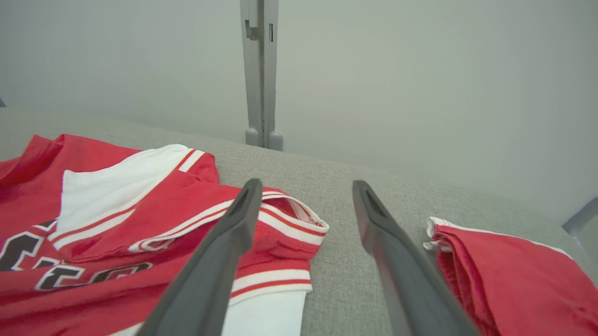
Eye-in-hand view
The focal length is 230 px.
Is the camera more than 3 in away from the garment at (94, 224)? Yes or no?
Yes
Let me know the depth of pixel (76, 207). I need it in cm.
Close to 19.8 cm.
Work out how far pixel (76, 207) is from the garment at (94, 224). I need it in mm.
Roughly 33 mm.
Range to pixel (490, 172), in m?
About 0.606 m.
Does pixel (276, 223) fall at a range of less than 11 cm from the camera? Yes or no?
No
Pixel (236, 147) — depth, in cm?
The camera is 36.4 cm from pixel (236, 147).
